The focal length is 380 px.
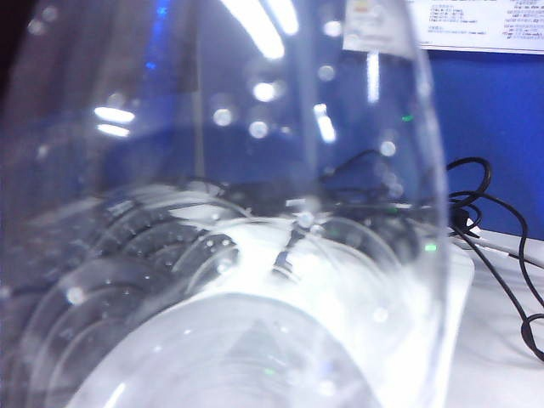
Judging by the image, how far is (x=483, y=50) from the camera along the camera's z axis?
499 mm

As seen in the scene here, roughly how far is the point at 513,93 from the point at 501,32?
0.08 metres

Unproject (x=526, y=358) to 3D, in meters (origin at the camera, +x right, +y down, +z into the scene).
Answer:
(0.203, 0.126, 0.317)

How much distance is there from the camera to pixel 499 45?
0.49 metres

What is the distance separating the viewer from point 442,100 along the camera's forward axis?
0.54 m

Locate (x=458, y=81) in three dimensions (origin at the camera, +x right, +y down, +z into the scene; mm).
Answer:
(241, -167, 522)

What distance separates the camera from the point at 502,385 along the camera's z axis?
11.33 inches

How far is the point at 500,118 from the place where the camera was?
51.0 cm

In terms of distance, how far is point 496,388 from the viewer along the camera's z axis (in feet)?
0.93

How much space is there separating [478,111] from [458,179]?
0.311 feet

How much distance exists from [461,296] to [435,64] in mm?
344

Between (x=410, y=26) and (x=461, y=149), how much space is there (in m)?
0.18

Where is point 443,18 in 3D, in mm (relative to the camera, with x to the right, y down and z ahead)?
(213, -243, 504)

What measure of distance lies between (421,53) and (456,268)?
0.32 metres

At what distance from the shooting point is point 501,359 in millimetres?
312

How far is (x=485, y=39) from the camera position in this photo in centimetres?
49.3

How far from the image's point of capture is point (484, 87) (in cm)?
51.0
